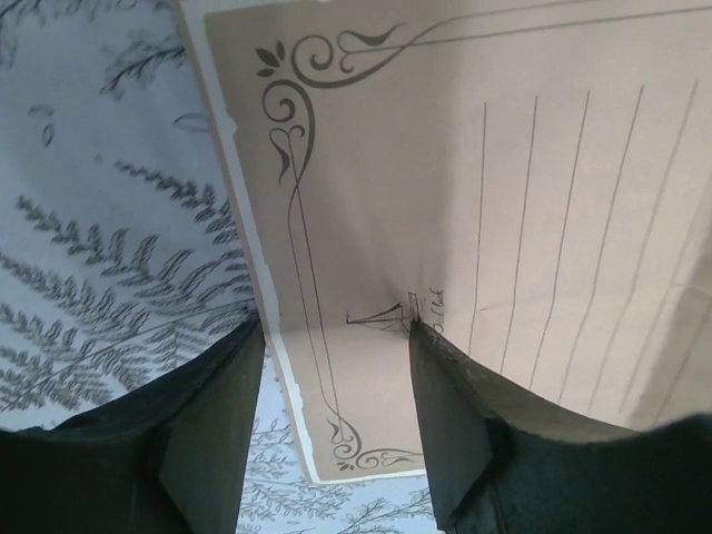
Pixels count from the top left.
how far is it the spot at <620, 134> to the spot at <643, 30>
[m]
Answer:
0.023 metres.
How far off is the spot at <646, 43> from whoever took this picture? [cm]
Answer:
10.6 centimetres.
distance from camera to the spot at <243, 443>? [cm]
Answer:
11.4 centimetres.
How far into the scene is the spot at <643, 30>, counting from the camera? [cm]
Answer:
10.5 centimetres.
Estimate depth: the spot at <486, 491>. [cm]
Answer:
6.9 centimetres.
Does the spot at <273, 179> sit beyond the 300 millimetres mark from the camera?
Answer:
No.
